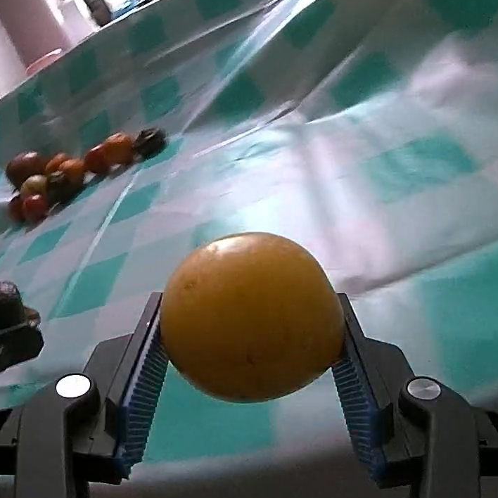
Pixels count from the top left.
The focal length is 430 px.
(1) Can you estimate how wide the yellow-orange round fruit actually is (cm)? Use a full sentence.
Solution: Width-wise, the yellow-orange round fruit comes in at 4.2 cm.
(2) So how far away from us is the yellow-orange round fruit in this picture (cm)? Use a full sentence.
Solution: The image puts the yellow-orange round fruit at a depth of 9.1 cm.
